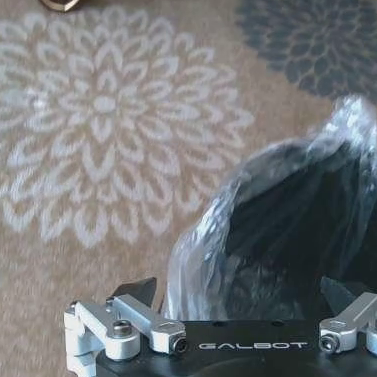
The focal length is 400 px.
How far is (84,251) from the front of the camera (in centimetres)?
48.1

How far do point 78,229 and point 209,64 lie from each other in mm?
363

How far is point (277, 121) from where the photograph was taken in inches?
25.13

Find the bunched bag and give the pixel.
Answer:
(338,166)

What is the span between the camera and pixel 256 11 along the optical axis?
0.77 metres

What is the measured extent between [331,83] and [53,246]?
0.55 metres

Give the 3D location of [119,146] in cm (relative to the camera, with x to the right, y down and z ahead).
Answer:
(-9.6, -5.9, 56.4)

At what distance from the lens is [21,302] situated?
441mm

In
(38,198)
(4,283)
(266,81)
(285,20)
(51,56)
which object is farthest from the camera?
(285,20)

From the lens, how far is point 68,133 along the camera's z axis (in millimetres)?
561

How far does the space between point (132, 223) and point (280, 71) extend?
1.299 ft

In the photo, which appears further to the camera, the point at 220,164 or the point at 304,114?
the point at 304,114

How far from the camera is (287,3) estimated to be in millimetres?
805

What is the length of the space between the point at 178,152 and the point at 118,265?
18.7cm

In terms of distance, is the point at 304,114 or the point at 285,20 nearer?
the point at 304,114

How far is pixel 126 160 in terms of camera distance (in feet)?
1.82

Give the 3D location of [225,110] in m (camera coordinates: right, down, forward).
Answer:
(0.060, -0.125, 0.631)

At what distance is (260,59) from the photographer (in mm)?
705
